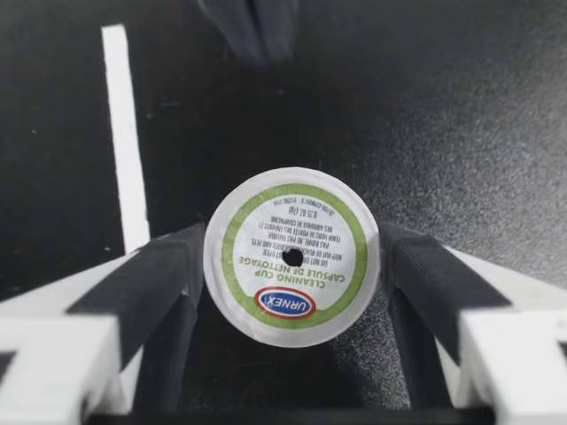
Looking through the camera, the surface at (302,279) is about 12.9 centimetres away.
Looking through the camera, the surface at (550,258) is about 18.8 centimetres away.
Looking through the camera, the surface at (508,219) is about 19.1 centimetres away.
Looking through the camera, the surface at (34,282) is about 19.1 centimetres away.
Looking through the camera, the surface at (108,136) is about 19.8 centimetres away.
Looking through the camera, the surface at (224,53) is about 20.2 centimetres away.
